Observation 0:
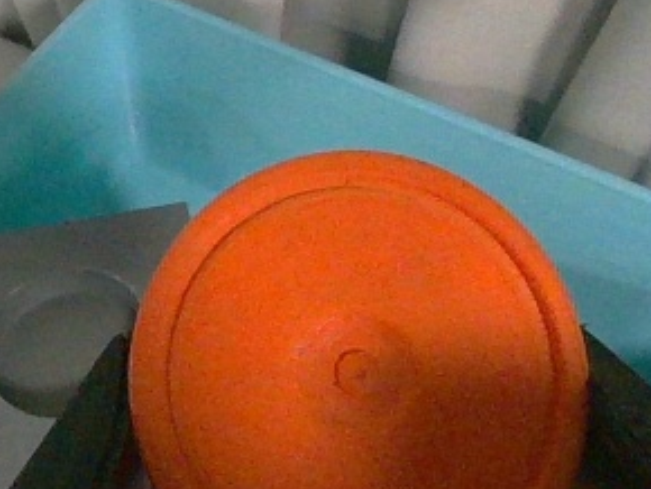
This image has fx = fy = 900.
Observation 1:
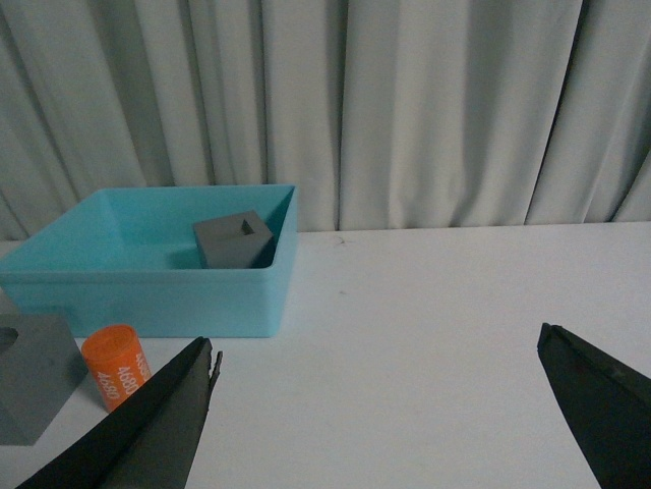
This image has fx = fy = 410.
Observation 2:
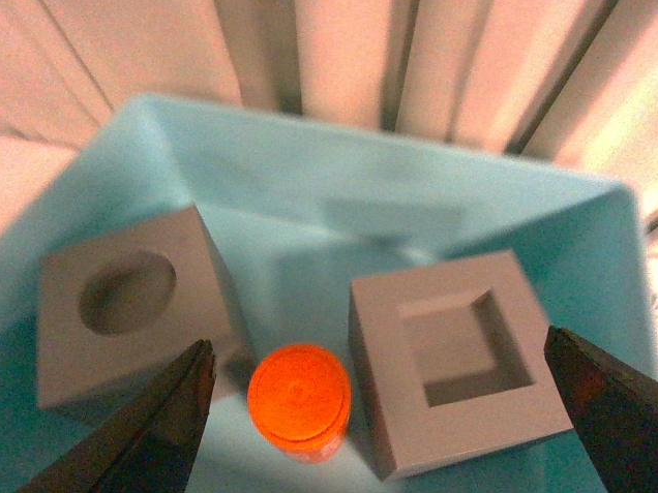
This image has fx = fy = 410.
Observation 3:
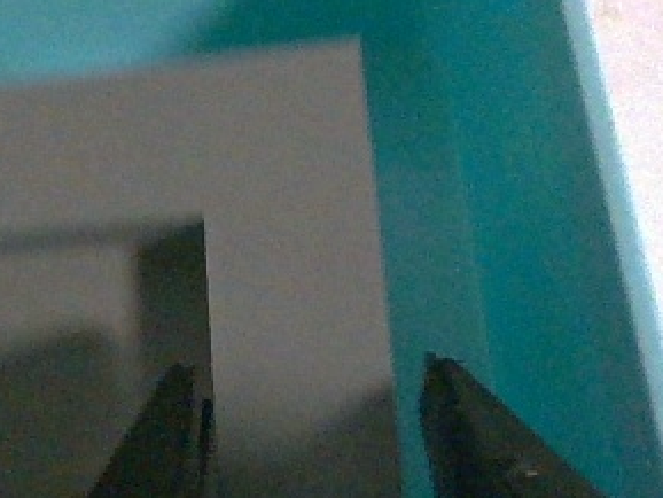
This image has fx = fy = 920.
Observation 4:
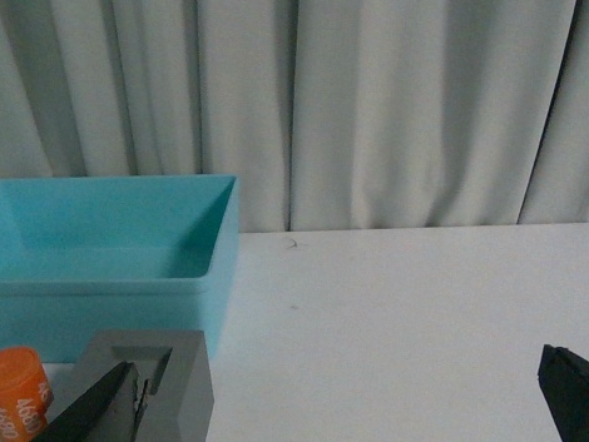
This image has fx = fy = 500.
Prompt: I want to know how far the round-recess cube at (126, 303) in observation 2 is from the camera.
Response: 21.9 centimetres

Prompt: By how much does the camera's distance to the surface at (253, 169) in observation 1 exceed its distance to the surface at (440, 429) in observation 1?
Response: 26.4 centimetres

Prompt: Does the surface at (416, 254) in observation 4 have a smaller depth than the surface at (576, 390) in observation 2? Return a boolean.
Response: False

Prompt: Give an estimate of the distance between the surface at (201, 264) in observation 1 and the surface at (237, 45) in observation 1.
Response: 30.1 centimetres

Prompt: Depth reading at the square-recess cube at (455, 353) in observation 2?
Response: 19.5 centimetres

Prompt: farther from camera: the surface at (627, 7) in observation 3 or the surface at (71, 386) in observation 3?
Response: The surface at (627, 7) in observation 3

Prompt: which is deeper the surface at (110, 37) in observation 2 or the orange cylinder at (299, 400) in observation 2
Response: The surface at (110, 37) in observation 2

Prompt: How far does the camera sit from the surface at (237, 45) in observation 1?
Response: 53.9 centimetres

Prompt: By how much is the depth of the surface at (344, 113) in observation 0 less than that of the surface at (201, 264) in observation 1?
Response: 23.7 centimetres

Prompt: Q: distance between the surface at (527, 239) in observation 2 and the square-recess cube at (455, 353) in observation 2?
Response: 11.5 centimetres

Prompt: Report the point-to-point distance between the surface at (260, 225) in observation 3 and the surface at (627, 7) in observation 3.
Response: 20.0 centimetres

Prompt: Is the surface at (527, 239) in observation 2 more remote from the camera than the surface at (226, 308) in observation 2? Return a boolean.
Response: True

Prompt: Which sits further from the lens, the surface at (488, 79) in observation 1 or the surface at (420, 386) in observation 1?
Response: The surface at (488, 79) in observation 1

